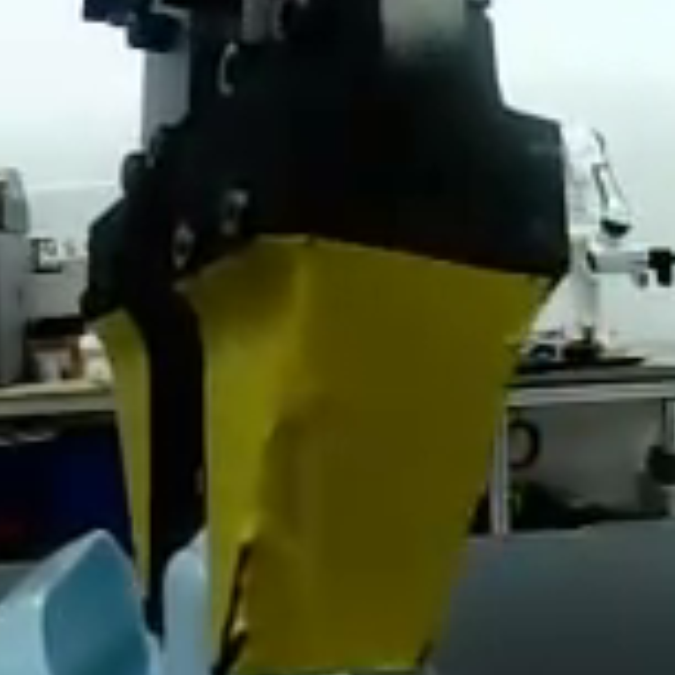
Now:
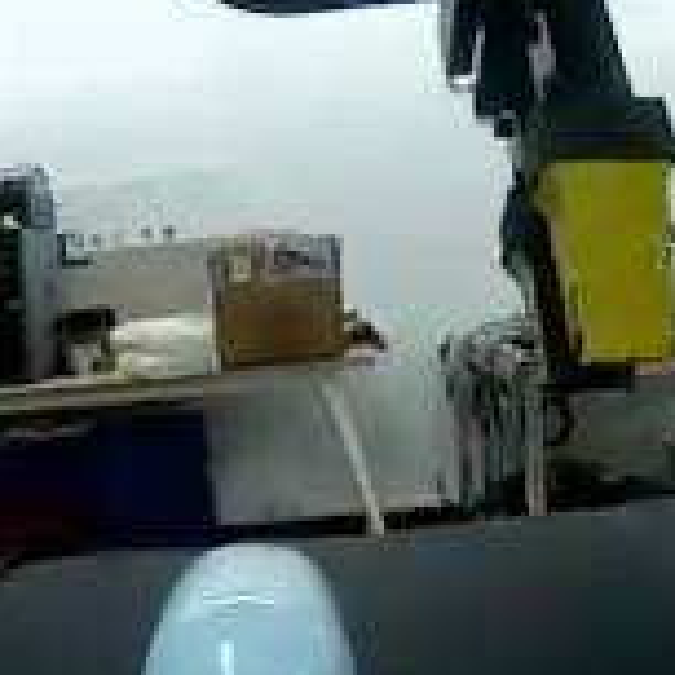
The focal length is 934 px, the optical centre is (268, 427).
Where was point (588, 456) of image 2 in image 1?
[554, 481]
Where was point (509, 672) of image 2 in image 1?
out of view
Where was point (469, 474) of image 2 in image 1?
hidden
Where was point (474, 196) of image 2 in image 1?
hidden
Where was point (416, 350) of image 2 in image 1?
hidden
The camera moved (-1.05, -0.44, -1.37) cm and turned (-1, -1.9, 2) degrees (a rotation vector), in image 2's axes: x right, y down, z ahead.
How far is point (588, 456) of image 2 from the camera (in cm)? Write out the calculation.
In image 1: (554, 481)
Lens distortion: too large to triangulate
Depth ≈ 299.1 cm
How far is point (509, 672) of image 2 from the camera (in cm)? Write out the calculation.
In image 1: out of view, so can't triangulate
Depth ≈ 43.2 cm
